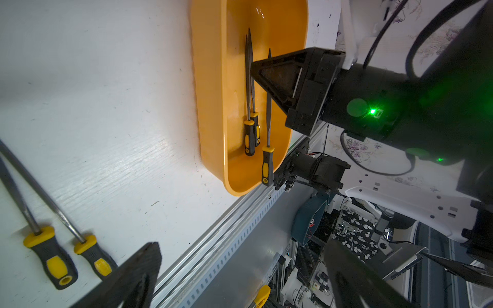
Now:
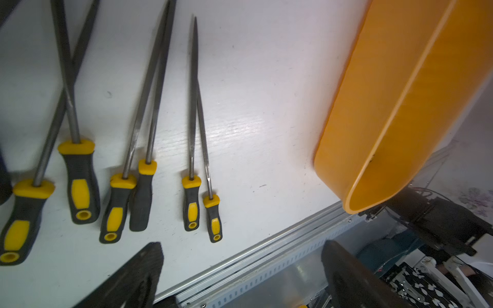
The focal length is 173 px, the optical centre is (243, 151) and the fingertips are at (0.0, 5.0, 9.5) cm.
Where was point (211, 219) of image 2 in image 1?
[92, 262]
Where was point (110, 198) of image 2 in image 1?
out of view
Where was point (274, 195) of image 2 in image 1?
[174, 206]
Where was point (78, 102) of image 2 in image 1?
out of view
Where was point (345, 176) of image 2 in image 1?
[220, 167]
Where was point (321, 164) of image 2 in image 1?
[207, 163]
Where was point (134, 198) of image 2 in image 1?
out of view
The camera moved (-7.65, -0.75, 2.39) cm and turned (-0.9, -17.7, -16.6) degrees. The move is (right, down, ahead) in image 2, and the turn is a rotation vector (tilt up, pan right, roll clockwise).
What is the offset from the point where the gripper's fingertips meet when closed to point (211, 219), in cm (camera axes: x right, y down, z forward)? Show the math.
Match in image 1: (92, 262)
Lens distortion: small
Corrected for the turn = (92, 262) rotated by (0.9, 17.7, 16.6) degrees = (150, 206)
Shift in x = 150 − 211 = -61 px
Pixels from centre = 150 − 243 = -93 px
Depth = (focal length × move right − pixels from centre × move ahead) ÷ shift = (173 × (-7.65) − (-93) × 2.39) ÷ (-61) = (-1323.45 − (-222.27)) ÷ (-61) = -1101.18 ÷ (-61) = 18.1 cm
Right of the camera ≈ -3.4 cm
Down from the camera ≈ 6.6 cm
Offset = (right, down, depth) − fingertips = (-3.4, 6.6, 18.1) − (0.0, 5.0, 9.5) = (-3.4, 1.6, 8.6) cm
Between the fingers? no
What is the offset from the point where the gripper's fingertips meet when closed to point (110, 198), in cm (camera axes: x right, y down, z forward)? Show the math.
Match in image 1: out of view, so can't triangulate
Depth by eye ≈ 13.1 cm
Right of the camera ≈ -10.1 cm
Down from the camera ≈ 3.3 cm
Offset = (right, down, depth) − fingertips = (-10.1, 3.3, 13.1) − (0.0, 5.0, 9.5) = (-10.1, -1.7, 3.6) cm
Between the fingers? no
